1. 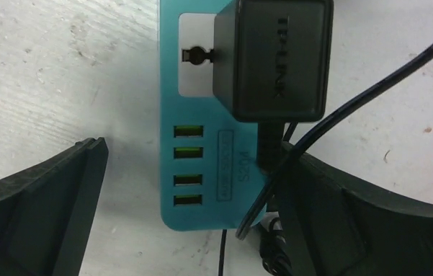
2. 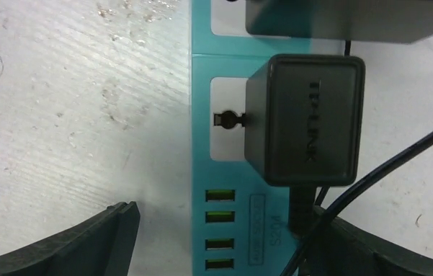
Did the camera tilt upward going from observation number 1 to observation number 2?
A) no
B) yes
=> B) yes
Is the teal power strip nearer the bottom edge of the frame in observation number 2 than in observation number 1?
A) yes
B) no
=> A) yes
